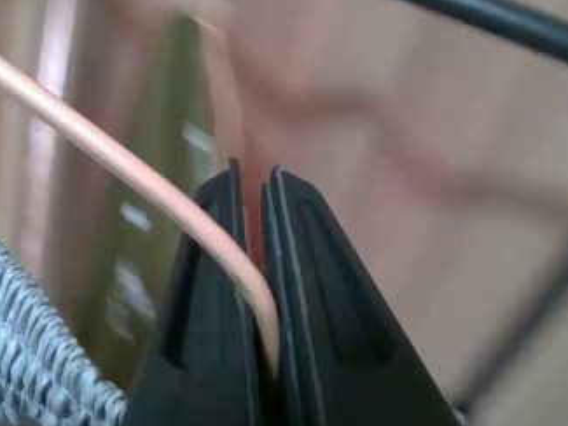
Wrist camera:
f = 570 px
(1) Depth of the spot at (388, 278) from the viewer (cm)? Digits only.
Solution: 70.2
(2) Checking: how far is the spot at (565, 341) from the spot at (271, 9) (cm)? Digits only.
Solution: 49.5
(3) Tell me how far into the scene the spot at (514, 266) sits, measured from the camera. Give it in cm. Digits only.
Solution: 65.2
